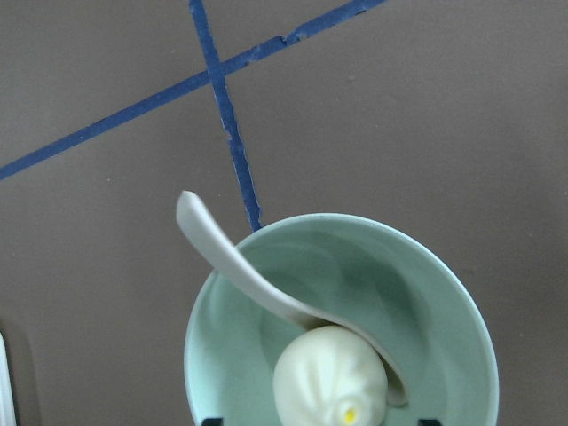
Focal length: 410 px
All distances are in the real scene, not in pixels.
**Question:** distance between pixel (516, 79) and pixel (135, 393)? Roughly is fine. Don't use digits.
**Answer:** thirty centimetres

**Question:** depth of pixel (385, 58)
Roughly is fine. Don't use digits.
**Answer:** twenty-four centimetres

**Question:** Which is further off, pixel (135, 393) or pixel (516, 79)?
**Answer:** pixel (135, 393)

